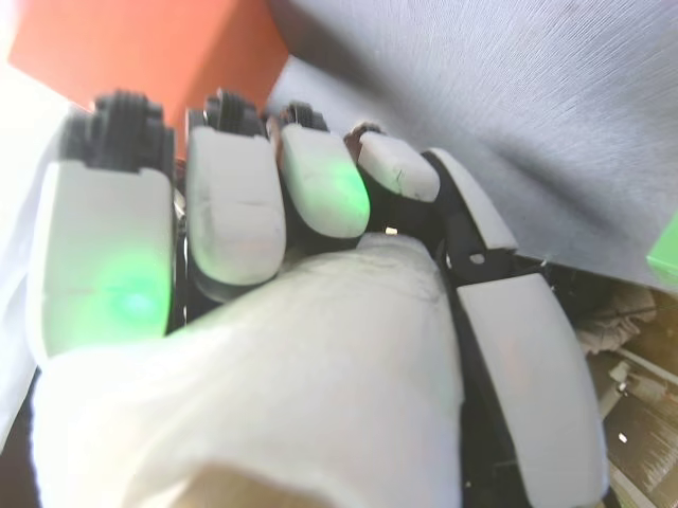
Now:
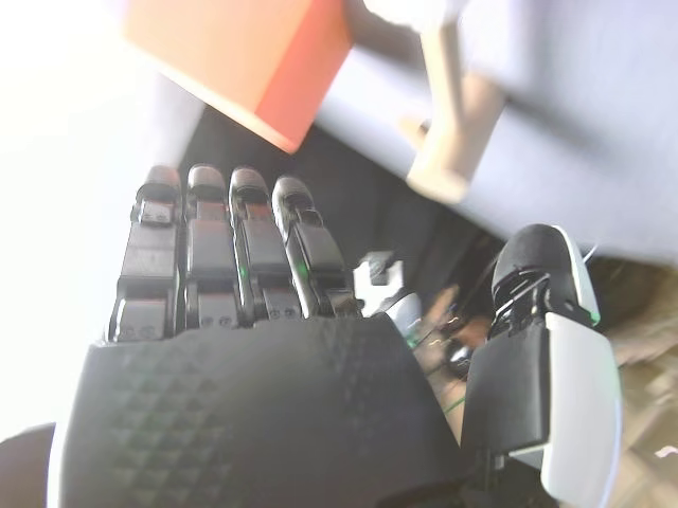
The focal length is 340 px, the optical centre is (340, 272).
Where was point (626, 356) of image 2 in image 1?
[591, 346]
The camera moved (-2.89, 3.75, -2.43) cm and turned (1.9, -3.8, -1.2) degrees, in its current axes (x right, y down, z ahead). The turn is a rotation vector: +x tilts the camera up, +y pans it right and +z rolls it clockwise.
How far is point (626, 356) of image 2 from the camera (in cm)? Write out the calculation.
In image 1: (591, 346)
Lens distortion: too large to triangulate
Estimated depth ~ 136.7 cm
